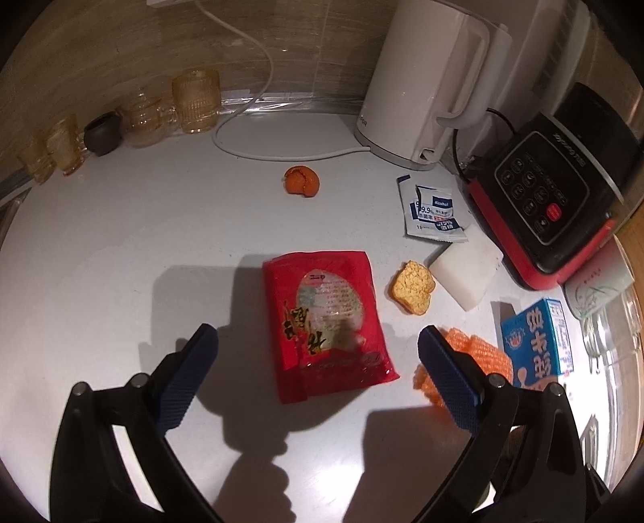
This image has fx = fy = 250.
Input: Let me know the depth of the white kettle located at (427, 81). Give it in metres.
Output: Depth: 0.218 meters.
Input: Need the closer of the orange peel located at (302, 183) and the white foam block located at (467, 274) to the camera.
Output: That's the white foam block.
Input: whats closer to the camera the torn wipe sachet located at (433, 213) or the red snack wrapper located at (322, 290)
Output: I'd say the red snack wrapper.
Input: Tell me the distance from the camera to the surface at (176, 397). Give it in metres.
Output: Close to 0.067 meters.
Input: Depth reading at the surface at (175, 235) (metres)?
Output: Estimated at 0.205 meters.
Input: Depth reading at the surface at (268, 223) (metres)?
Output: I'd estimate 0.228 meters.
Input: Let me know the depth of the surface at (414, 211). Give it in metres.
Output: The camera is 0.264 meters from the surface at (414, 211).
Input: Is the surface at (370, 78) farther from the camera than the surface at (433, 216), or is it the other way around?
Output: The surface at (370, 78), it's more distant.
